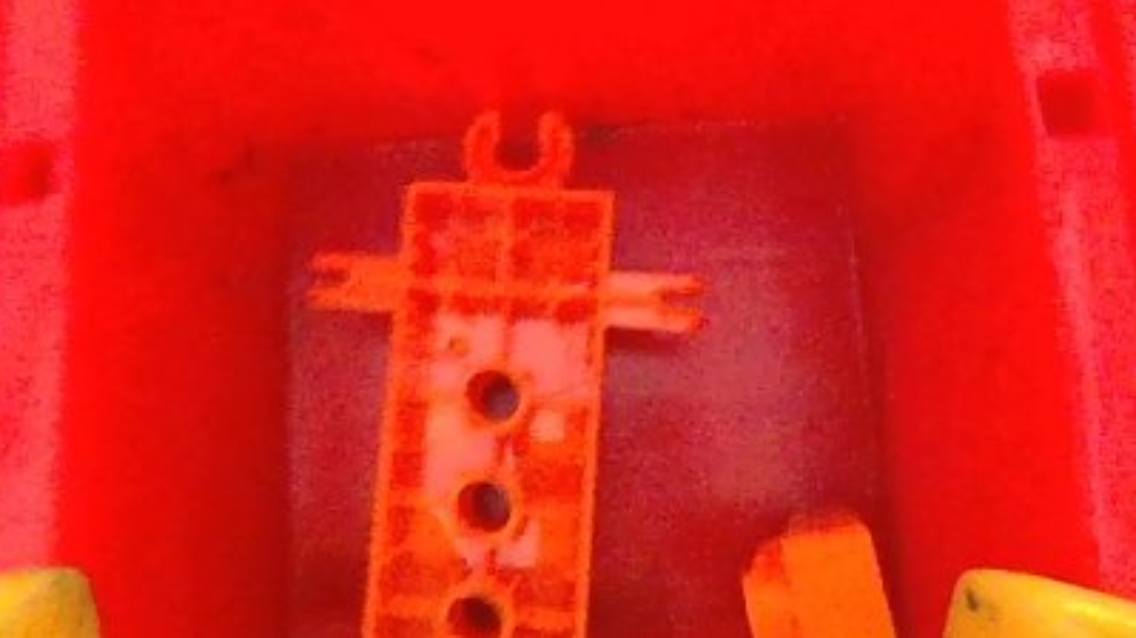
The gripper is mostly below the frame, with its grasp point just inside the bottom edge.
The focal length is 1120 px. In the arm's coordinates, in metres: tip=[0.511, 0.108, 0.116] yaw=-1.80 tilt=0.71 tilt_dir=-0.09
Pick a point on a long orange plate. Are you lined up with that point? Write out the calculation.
Long orange plate: at (485, 516)
Spot straight below the gripper: (580, 572)
Gap right in the image ≈ -0.014 m
Gap up in the image ≈ 0.008 m
Image right, in the arm's axes = (cos(yaw), sin(yaw)) = (cos(-1.80), sin(-1.80)) = (-0.227, -0.974)
Image up, in the arm's axes = (-sin(yaw), cos(yaw)) = (0.974, -0.227)
Move = gap right × image right + gap up × image up = -0.014 × (-0.227, -0.974) + 0.008 × (0.974, -0.227) = (0.011, 0.012) m
Goal = tip + move = (0.511, 0.108) + (0.011, 0.012) = (0.522, 0.120) m
Length of the move = √(0.011² + 0.012²) = 0.016 m
Lined up (within 0.02 m)? 0.016 < 0.02, so yes
